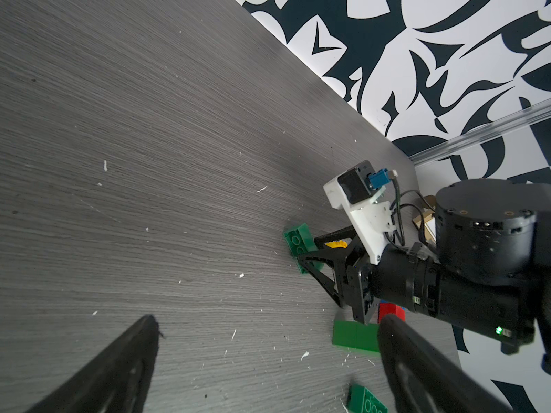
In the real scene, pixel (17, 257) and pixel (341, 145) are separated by fifty-three centimetres, point to point.
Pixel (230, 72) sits thirty-six centimetres from the camera.
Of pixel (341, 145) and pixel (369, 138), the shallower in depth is pixel (341, 145).
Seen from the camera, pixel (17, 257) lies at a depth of sixteen centimetres.
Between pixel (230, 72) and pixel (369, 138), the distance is forty-five centimetres.
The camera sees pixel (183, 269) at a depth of twenty-three centimetres.
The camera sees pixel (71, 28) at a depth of twenty-two centimetres.
